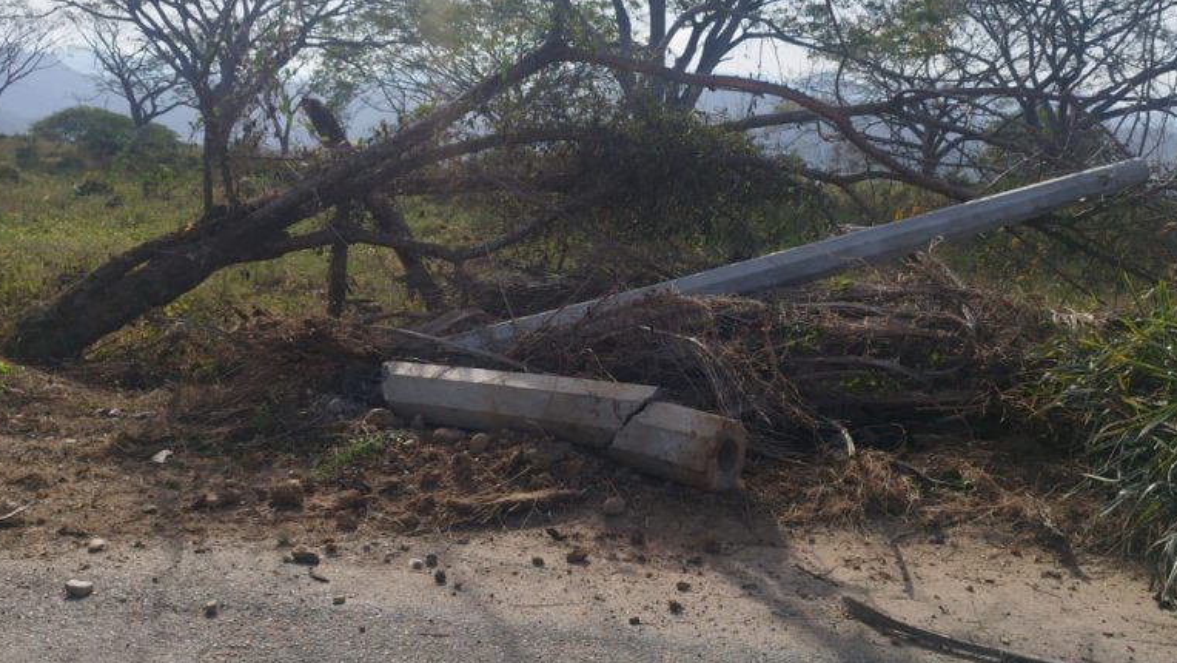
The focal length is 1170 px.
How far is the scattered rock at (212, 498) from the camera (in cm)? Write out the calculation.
Opposite edges: (191, 503), (241, 497)
Physical size ≈ 18.4 cm
Size in pixels = √((241 - 191)² + (503 - 497)²) = 50 px
Distance = focal length · physical size / size in pixels = 1170 · 18.4 / 50 = 430.6 cm
